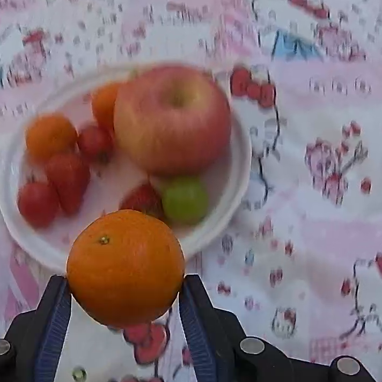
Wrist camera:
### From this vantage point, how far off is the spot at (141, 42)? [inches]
12.3 in

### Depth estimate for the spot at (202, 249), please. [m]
0.222 m

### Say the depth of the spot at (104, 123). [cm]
26.1 cm

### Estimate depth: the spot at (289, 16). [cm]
30.7 cm

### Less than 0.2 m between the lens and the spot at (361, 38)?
no

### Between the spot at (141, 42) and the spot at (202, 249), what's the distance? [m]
0.218 m

